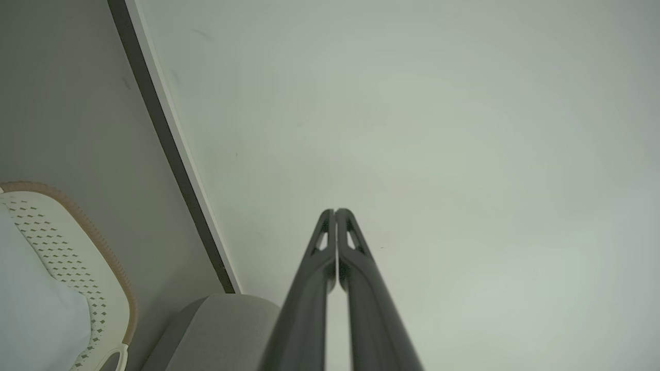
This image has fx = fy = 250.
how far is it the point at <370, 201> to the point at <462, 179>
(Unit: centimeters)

24.7 centimeters

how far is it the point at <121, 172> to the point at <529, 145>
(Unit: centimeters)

94.7 centimeters

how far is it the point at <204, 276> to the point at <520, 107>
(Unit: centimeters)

102.0 centimeters

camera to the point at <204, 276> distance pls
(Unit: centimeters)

84.3 centimeters

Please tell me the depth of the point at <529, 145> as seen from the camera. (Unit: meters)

0.591 meters

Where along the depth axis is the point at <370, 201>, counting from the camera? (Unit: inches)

28.0 inches

